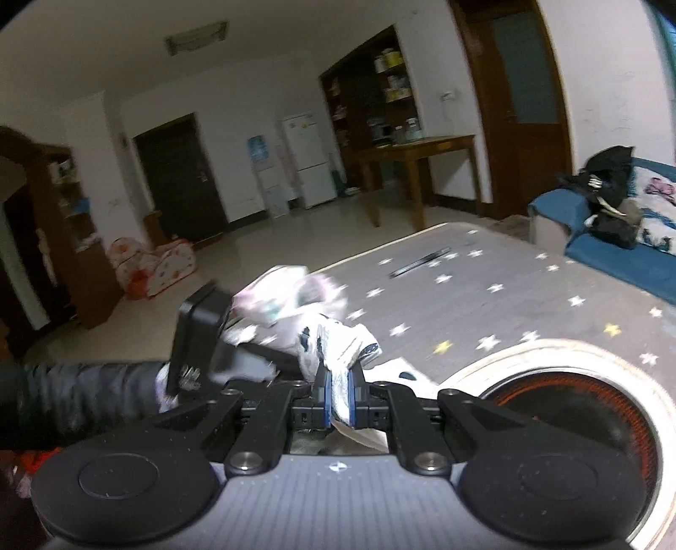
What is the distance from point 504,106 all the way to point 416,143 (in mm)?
905

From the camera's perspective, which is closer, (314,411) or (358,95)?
(314,411)

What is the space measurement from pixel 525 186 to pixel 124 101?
5065 mm

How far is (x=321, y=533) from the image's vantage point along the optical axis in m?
0.039

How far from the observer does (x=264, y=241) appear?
3460 mm

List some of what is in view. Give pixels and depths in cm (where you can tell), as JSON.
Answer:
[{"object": "red coil", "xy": [571, 423], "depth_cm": 22.7}, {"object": "dark sleeve", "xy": [85, 394]}, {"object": "white cloth", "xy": [338, 343]}]

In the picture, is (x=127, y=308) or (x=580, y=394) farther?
(x=127, y=308)

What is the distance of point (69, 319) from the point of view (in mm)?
3024

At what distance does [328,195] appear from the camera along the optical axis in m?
4.371

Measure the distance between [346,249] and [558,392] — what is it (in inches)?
95.16

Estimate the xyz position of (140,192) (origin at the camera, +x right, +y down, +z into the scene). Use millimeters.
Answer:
(-2689, -1402, 3590)

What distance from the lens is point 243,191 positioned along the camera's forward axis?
13.976ft

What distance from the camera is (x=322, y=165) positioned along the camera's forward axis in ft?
13.820

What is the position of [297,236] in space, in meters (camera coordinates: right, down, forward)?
(-0.390, -0.606, 3.275)

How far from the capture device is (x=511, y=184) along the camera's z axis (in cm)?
232.3

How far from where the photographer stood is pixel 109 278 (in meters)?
3.097

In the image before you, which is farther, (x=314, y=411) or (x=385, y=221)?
(x=385, y=221)

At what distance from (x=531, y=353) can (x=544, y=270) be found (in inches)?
8.73
